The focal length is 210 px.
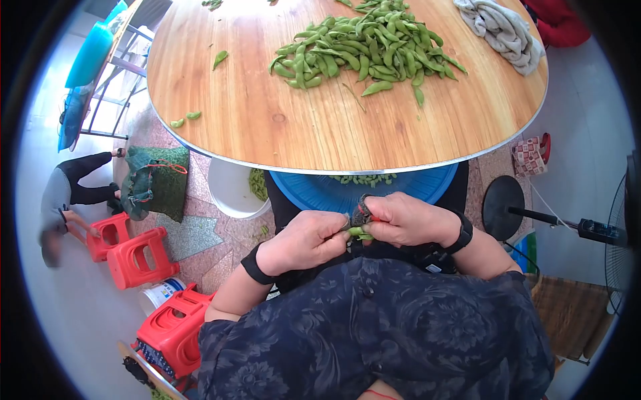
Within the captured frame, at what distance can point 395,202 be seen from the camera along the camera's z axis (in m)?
0.239

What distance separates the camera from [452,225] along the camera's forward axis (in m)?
0.234

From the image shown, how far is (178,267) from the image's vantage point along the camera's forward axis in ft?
4.005

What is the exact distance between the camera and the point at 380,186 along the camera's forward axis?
505 millimetres

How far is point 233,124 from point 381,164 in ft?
0.733

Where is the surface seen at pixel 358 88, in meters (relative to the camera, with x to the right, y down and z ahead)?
(0.041, -0.154, 0.243)

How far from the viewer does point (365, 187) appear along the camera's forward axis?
0.513m

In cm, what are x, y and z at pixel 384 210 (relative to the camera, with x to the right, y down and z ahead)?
(6.9, 1.1, 24.4)

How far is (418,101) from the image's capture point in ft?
0.758

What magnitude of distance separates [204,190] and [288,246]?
1.147 meters

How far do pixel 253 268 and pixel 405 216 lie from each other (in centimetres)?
21.1

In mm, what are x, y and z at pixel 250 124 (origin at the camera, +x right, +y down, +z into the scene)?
(-113, -113, 267)

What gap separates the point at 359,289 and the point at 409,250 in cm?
13.6

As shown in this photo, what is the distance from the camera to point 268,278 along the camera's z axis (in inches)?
10.48

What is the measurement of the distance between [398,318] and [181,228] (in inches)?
58.98

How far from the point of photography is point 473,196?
91.1 centimetres

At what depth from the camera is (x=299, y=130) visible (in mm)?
259

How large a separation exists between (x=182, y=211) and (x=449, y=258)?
4.915ft
